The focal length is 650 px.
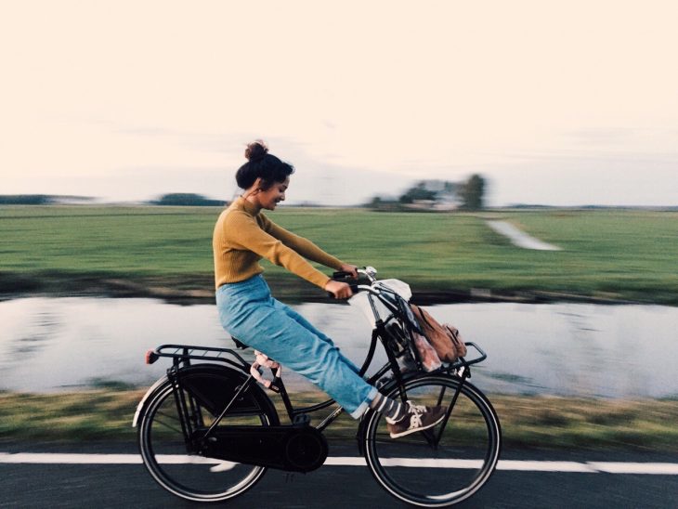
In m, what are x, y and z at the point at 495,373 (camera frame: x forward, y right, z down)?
(5.32, 1.29, 0.98)

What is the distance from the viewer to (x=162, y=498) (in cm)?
307

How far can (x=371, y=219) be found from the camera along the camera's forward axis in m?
18.5

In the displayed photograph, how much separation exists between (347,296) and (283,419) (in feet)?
3.21

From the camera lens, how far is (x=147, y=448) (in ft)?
10.0

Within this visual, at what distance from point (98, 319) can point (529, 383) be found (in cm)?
542

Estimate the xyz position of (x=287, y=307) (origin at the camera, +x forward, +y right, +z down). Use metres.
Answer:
(3.03, -0.24, 0.25)

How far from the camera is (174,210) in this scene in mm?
21656

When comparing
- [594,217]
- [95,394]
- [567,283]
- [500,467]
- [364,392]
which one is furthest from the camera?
[594,217]

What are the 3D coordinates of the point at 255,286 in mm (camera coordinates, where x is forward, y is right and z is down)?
(2875, -370, 143)

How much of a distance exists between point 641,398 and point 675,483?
1.48m

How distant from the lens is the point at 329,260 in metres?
3.18

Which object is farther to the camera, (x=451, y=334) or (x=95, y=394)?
(x=95, y=394)

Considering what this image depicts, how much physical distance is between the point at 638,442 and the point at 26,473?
10.8ft

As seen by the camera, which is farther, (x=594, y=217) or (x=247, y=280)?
(x=594, y=217)

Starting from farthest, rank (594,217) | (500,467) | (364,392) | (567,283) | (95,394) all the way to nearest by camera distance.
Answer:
(594,217) → (567,283) → (95,394) → (500,467) → (364,392)

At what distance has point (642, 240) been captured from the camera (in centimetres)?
1564

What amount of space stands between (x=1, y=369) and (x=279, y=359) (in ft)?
12.4

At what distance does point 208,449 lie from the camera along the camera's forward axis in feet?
9.94

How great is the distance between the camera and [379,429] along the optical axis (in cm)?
299

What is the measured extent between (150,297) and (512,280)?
18.9ft

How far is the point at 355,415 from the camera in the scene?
111 inches
